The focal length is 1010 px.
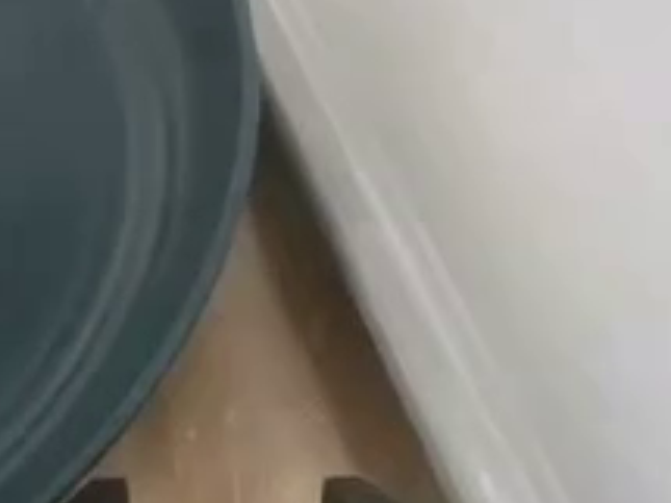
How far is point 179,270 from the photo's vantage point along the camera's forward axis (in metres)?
0.150

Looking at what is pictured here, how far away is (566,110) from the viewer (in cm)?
20.4

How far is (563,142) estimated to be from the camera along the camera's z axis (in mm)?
200

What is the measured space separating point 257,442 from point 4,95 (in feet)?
0.259

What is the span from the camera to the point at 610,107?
0.205 meters

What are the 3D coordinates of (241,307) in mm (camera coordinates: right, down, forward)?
(-17, 10, 178)

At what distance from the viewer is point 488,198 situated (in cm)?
19.1

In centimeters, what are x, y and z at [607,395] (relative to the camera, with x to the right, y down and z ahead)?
(4.2, 2.3, 17.1)

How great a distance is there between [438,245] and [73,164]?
0.213 ft

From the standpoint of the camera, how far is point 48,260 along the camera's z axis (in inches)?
6.55

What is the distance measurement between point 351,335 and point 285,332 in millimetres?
11

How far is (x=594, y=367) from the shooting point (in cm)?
17.4

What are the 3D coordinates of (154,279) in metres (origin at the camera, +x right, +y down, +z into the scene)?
(-0.028, 0.004, 0.157)

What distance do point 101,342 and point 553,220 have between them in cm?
8.3

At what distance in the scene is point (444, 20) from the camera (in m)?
0.215

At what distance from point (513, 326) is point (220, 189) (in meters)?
0.056

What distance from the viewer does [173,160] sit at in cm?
17.1
